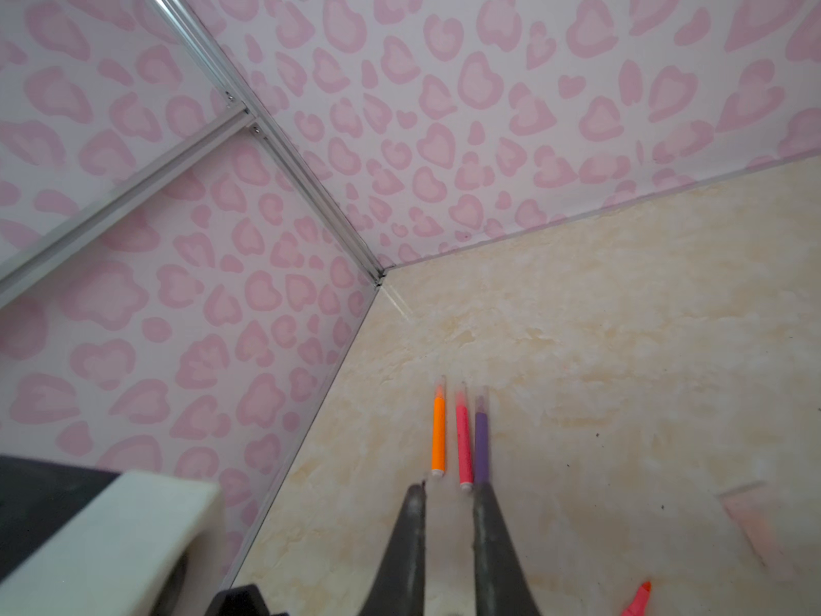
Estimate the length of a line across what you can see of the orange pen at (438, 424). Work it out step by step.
True size ≈ 13.0 cm
Opposite edges: (438, 379), (438, 477)
Size in pixels = 477 - 379 = 98 px
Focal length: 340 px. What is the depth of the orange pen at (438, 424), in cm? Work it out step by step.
Distance from the camera = focal length × true size / size in pixels = 340 × 13.0 / 98 = 45.1 cm
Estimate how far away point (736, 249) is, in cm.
41.2
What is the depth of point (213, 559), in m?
0.078
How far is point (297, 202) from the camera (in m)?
0.727
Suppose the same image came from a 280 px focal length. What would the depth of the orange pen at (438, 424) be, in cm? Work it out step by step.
Distance from the camera = focal length × true size / size in pixels = 280 × 13.0 / 98 = 37.1 cm
